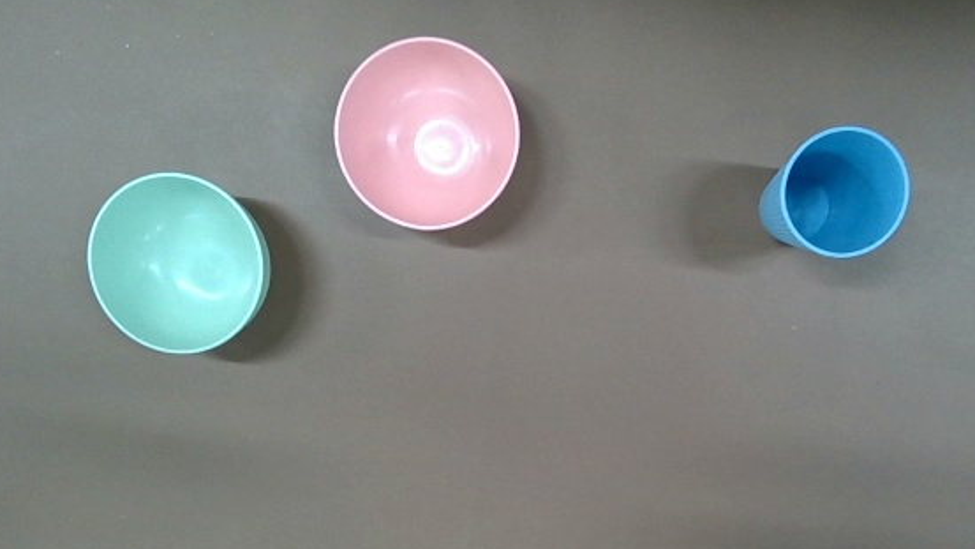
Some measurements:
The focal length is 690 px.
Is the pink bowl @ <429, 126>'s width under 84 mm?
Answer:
no
